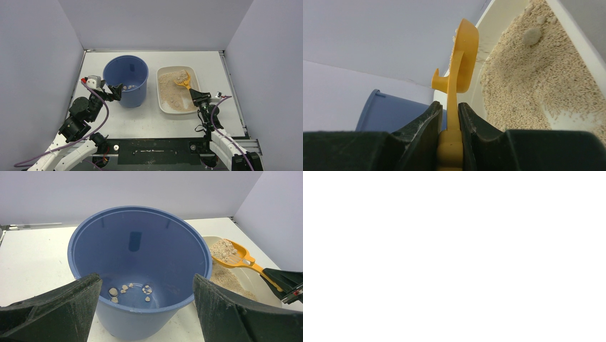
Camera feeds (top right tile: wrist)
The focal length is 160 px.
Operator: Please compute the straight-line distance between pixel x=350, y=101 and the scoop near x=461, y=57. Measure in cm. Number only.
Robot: 89.4
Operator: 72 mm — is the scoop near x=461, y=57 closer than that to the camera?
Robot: no
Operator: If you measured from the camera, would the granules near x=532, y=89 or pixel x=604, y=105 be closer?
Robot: pixel x=604, y=105
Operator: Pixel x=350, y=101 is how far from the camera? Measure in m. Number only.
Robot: 0.847
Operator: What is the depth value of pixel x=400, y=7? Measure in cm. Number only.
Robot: 58.6
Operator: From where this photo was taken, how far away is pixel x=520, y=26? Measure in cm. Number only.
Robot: 30.4
